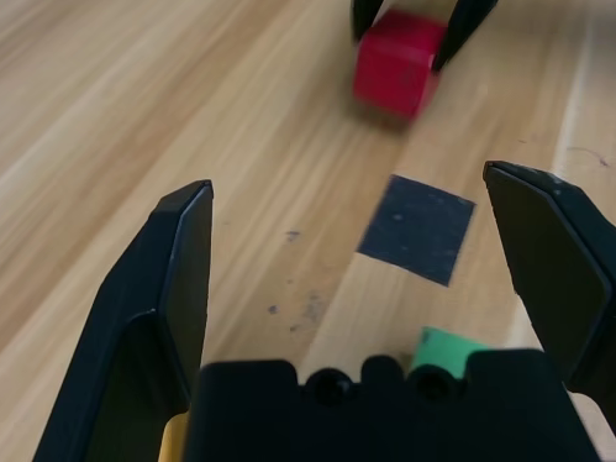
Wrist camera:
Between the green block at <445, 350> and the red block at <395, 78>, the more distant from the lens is the red block.
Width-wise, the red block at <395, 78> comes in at 4.2 cm.
